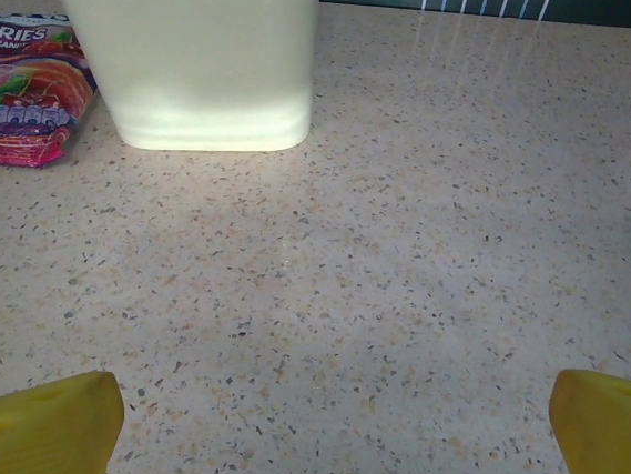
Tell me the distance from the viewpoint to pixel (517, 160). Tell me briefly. The camera is 264 millimeters from pixel (517, 160).
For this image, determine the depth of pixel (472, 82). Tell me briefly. I'd say 324 millimeters.
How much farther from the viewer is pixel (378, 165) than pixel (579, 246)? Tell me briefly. 36 millimeters, approximately.
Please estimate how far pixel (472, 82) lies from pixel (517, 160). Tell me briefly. Around 92 millimeters, point to point.
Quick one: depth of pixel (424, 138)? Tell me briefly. Its depth is about 275 millimeters.
